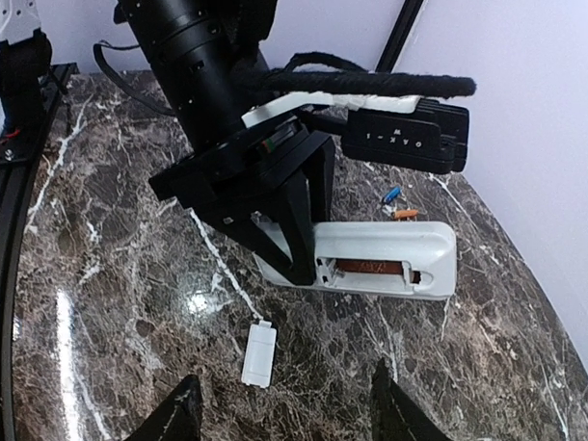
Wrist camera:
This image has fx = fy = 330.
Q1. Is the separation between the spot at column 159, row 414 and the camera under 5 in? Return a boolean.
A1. true

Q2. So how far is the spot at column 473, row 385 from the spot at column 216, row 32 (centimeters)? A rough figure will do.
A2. 40 cm

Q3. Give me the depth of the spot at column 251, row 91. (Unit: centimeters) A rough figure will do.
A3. 14 cm

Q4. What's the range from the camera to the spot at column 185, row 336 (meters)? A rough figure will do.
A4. 0.26 m

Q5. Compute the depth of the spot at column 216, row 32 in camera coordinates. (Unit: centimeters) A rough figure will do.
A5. 14 cm

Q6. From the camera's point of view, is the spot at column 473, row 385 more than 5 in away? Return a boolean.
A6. true

